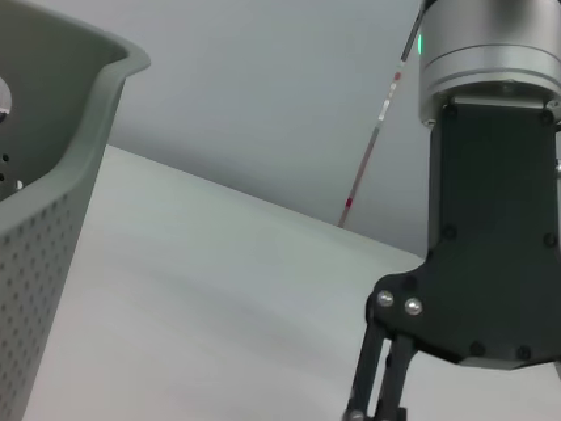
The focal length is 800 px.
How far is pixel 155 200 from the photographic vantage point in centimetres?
71.4

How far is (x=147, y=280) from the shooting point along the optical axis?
57.0cm

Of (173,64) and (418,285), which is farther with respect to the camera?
(173,64)

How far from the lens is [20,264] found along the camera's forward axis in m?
0.283

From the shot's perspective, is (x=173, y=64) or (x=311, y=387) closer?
(x=311, y=387)

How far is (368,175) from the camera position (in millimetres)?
854

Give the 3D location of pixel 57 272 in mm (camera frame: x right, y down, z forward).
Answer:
(-94, 26, 335)

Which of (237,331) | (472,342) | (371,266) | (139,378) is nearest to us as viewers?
(472,342)

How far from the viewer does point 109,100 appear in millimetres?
294

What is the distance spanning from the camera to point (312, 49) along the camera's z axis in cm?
81.8

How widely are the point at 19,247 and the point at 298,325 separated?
1.096 feet

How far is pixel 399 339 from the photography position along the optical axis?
0.905 ft

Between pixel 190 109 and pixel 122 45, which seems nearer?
pixel 122 45

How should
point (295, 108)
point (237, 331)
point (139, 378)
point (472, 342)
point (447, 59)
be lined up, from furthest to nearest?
1. point (295, 108)
2. point (237, 331)
3. point (139, 378)
4. point (447, 59)
5. point (472, 342)

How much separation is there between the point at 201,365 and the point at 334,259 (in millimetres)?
259

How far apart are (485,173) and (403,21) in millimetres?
542

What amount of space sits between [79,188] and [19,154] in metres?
0.078

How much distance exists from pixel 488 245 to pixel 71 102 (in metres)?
0.201

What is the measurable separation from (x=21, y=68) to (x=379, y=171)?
0.530 metres

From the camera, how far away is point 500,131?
0.983ft

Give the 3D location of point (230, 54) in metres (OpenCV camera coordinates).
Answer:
(-0.053, -0.163, 0.825)

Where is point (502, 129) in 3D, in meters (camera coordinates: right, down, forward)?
(0.083, -0.030, 0.300)

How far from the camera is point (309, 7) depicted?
2.640 feet
